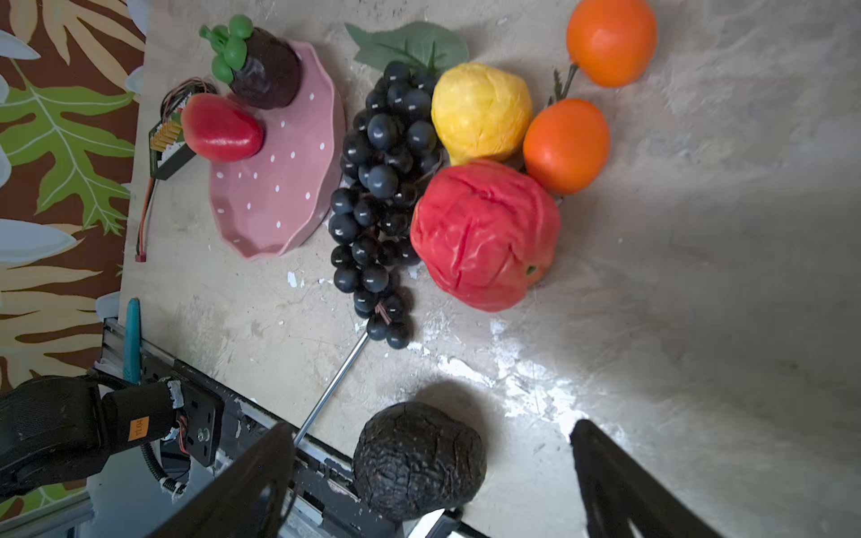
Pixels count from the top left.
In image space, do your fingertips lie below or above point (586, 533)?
above
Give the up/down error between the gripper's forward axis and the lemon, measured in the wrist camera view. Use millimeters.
89 millimeters up
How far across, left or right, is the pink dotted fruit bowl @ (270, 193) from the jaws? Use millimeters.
160 millimeters to the left
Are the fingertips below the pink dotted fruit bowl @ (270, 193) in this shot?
yes
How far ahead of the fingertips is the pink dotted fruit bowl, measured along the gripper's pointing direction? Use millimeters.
237 millimeters
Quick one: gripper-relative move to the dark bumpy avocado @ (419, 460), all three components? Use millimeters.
6 millimeters to the left, then 69 millimeters down, then 39 millimeters forward
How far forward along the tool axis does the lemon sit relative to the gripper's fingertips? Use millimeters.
109 millimeters
